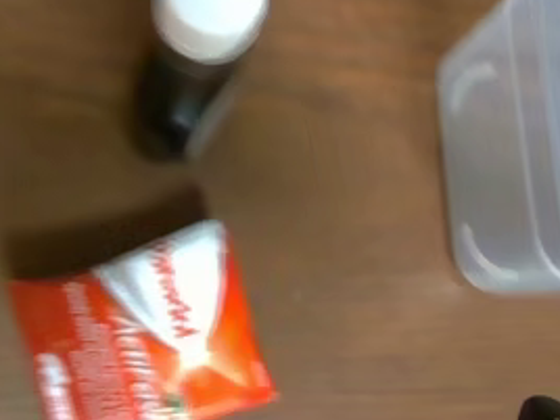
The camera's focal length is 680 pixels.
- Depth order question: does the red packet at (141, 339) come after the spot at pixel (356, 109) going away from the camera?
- nope
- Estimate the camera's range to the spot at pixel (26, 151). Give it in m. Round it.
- 0.28 metres
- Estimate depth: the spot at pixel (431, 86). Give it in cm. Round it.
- 33 centimetres
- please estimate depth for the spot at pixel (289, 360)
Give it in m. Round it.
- 0.29 metres
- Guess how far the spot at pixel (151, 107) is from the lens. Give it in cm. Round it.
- 24 centimetres
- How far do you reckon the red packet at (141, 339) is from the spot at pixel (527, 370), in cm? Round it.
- 17 centimetres
